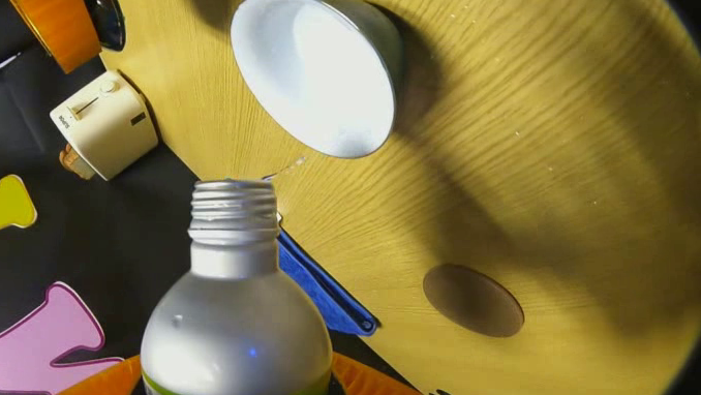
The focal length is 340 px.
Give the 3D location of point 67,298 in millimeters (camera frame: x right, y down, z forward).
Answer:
(-428, 187, 353)

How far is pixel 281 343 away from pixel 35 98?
71.0 cm

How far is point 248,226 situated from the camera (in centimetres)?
8.5

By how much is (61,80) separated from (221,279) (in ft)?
2.289

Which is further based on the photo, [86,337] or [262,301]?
[86,337]

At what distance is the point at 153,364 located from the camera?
0.070 metres

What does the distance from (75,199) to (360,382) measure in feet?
1.947

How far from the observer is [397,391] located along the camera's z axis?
96mm

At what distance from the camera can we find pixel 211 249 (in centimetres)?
8.2

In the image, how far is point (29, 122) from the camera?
0.391 meters

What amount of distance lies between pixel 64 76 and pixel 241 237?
2.298 ft

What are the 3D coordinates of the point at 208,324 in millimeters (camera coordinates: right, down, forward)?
(-34, 38, 73)

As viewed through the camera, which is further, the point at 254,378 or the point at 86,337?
the point at 86,337

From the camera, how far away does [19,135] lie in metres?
0.376

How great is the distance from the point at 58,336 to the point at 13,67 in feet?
1.999

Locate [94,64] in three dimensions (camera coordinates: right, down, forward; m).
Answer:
(-0.502, -0.336, 0.484)

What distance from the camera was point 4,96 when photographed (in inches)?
13.41

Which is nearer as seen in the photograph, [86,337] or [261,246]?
[261,246]

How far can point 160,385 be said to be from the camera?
2.66 inches

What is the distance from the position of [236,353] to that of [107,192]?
56.7 centimetres

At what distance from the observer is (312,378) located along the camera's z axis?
8.3cm
